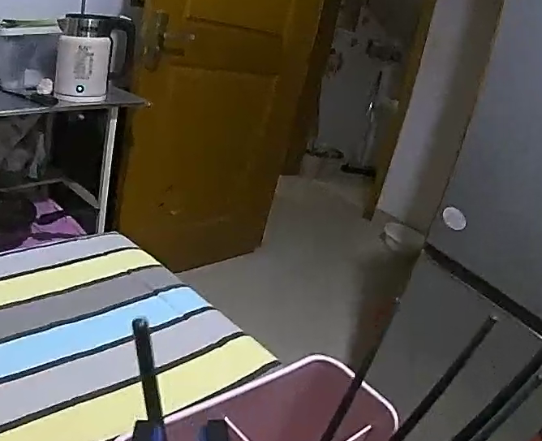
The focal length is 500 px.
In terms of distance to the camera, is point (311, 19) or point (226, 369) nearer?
point (226, 369)

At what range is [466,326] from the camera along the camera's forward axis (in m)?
1.11

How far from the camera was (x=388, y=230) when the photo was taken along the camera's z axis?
2907 millimetres

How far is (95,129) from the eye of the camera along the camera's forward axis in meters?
1.52

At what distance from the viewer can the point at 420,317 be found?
47.22 inches

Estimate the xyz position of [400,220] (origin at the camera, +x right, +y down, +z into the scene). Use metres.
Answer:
(0.826, -0.018, 3.117)

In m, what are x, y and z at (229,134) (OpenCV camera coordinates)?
(-0.149, -0.323, 1.850)

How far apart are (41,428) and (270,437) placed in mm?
189

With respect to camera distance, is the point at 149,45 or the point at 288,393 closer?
the point at 288,393

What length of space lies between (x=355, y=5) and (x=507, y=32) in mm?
2826

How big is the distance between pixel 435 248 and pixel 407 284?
0.12m

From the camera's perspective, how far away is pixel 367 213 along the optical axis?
3.21m

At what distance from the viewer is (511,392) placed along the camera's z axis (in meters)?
0.17

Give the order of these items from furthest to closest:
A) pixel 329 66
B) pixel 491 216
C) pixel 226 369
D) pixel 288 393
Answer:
pixel 329 66 > pixel 491 216 > pixel 226 369 > pixel 288 393

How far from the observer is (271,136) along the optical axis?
2.05 m

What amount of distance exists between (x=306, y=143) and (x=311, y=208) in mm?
688

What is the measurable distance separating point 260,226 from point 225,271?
30.7 centimetres

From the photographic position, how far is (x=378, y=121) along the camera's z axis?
3.99 metres

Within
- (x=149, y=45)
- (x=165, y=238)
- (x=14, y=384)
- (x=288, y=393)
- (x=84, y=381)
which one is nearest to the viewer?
(x=288, y=393)

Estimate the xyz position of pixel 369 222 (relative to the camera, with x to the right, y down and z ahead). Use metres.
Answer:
(0.625, 0.004, 3.130)

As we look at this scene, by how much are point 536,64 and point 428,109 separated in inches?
78.41

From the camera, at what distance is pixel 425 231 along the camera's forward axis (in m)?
3.00

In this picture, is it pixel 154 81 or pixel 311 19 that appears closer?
pixel 154 81
